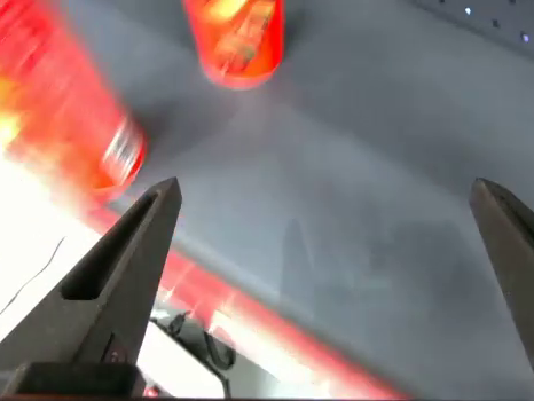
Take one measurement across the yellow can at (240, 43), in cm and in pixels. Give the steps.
True size ≈ 6.5 cm
Edge pixels: (196, 43), (283, 43)
Size in pixels = 283 - 196 = 87 px
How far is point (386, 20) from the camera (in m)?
0.34
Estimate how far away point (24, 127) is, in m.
0.18
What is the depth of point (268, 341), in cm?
24.1
